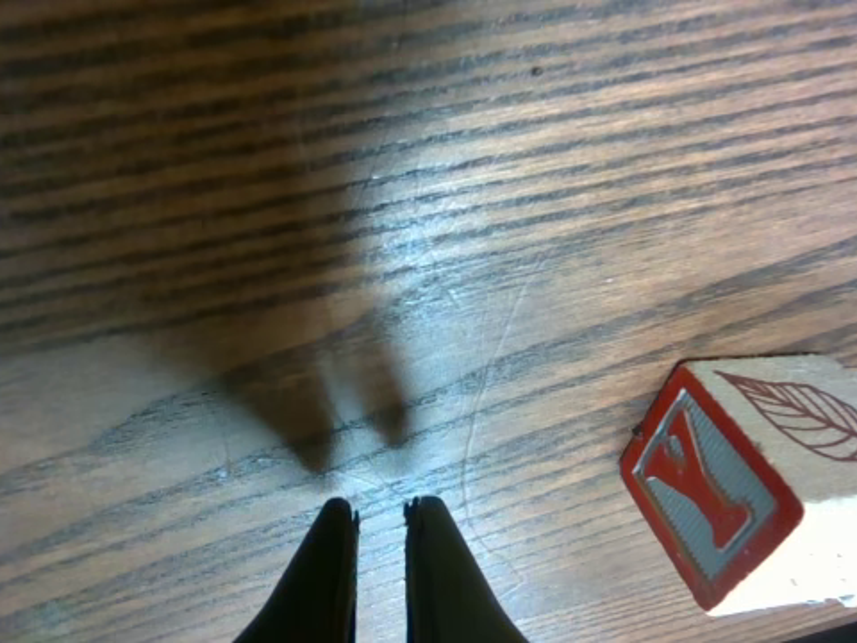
Question: Alignment to the block at column 784, row 475, two components please: lateral and vertical. No need to be exact.
Answer: Translate 6 centimeters to the right and 2 centimeters up.

